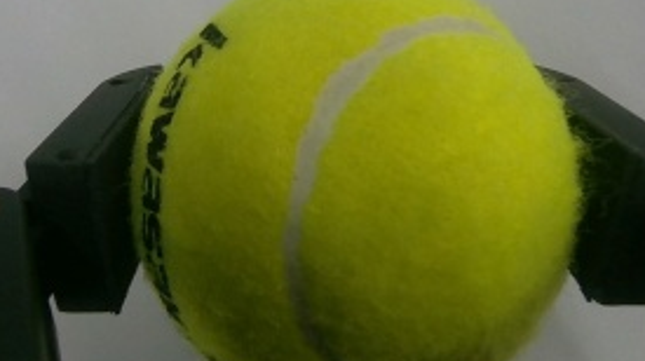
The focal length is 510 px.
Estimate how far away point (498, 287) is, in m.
0.060
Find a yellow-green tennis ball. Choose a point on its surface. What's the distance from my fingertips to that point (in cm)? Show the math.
Where the fingertips would meet: at (339, 139), depth ≈ 11.2 cm
Yellow-green tennis ball: at (357, 188), depth ≈ 5.7 cm
Ahead = object depth - fingertip depth = 5.7 - 11.2 = -5.5 cm
Right of the fingertips ≈ -0.2 cm
Down from the fingertips ≈ 0.2 cm
Distance = √(ahead² + right² + down²) = √((-5.5)² + (-0.2)² + 0.2²) = 5.5 cm
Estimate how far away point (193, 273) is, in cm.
6.3
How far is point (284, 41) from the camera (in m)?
0.063
